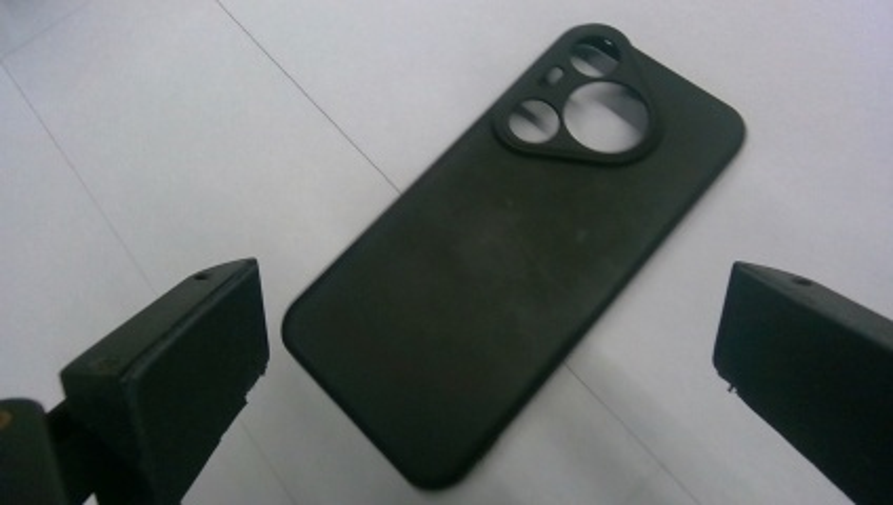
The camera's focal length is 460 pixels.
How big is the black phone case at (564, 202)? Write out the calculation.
Real size ≈ 16.5 cm
Edges: (351, 416), (686, 81)
Size in the image = √((686 − 351)² + (416 − 81)²) = 474 px
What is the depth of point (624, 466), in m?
0.137
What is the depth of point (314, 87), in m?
0.189
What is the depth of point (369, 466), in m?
0.144
